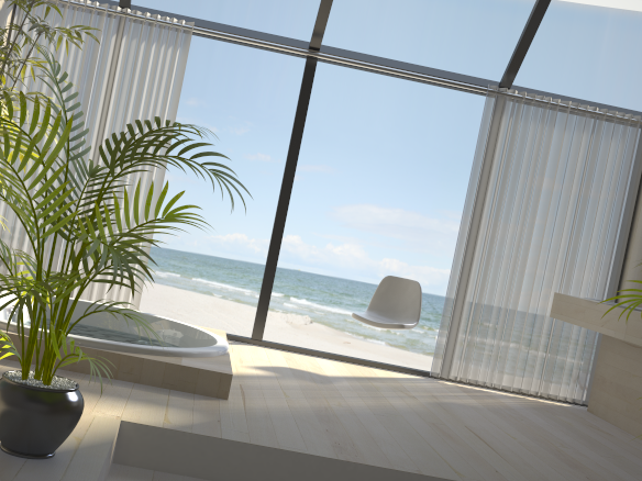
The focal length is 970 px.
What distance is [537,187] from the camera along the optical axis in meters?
6.93

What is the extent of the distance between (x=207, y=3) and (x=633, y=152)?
36.6ft

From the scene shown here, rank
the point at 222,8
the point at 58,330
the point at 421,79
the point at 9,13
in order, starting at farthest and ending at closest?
1. the point at 222,8
2. the point at 421,79
3. the point at 9,13
4. the point at 58,330

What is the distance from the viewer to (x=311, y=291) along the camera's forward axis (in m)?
17.2

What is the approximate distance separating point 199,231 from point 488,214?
34.7 feet

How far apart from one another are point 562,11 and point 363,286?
5807mm

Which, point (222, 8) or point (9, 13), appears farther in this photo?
point (222, 8)

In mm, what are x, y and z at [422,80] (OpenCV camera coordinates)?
(710, -1122, 6885)

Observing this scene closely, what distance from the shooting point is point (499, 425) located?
18.1ft

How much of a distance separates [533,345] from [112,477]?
408 centimetres

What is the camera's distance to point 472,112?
17.1 meters

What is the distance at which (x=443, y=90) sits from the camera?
56.1 feet

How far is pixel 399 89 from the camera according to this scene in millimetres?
17135

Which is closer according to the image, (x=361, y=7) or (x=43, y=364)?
(x=43, y=364)

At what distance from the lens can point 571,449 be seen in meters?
5.21

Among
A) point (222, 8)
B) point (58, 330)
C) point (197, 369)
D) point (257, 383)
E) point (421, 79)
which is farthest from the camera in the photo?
point (222, 8)

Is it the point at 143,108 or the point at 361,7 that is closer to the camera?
the point at 143,108

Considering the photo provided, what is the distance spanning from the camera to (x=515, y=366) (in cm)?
691

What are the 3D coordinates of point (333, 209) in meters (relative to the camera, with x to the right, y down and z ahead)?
(0.22, -0.55, 17.16)

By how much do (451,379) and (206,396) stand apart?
9.24 feet

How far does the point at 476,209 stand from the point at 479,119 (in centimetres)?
1047

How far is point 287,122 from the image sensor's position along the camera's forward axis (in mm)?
17067

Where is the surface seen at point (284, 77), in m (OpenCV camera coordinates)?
(-0.65, -2.86, 17.03)
